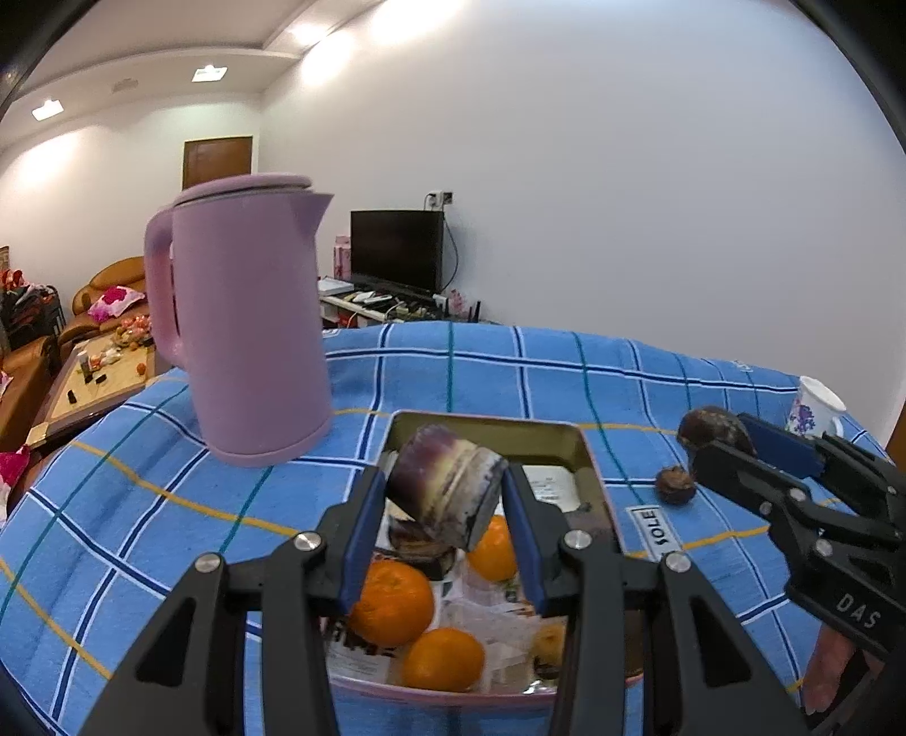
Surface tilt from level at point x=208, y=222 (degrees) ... 89
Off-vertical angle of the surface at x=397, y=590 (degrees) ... 81
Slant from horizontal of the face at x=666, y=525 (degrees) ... 0
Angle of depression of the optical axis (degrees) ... 25
